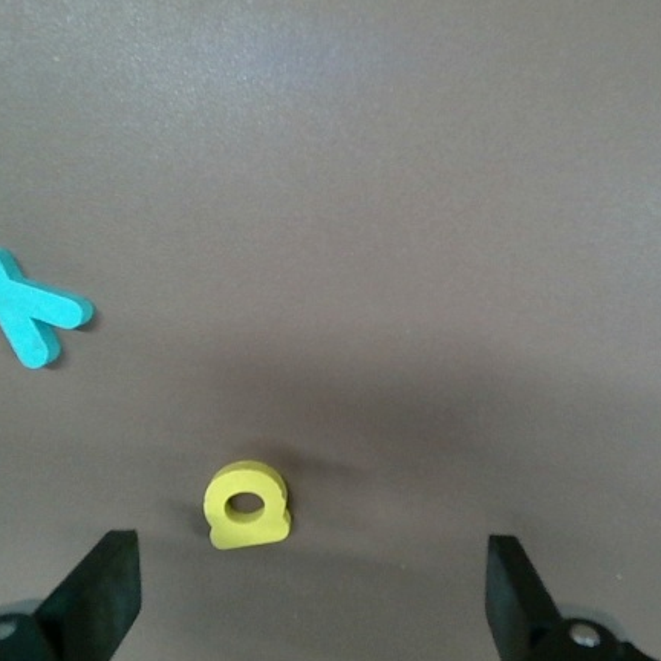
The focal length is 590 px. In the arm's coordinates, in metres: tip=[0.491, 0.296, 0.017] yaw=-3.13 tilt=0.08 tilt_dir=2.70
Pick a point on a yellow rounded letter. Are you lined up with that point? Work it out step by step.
Yellow rounded letter: at (248, 508)
Where the gripper would land: (317, 508)
Gap right in the picture ≈ -0.021 m
Gap up in the picture ≈ 0.001 m
Picture right, in the arm's axes = (cos(yaw), sin(yaw)) = (cos(-3.13), sin(-3.13)) = (-1.000, -0.012)
Picture up, in the arm's axes = (-sin(yaw), cos(yaw)) = (0.012, -1.000)
Move = gap right × picture right + gap up × picture up = -0.021 × (-1.000, -0.012) + 0.001 × (0.012, -1.000) = (0.021, -0.001) m
New position = tip + move = (0.491, 0.296) + (0.021, -0.001) = (0.512, 0.295) m
Length of the move = √(0.021² + (-0.001)²) = 0.021 m
Lined up (within 0.02 m)? 0.021 ≥ 0.02, so no
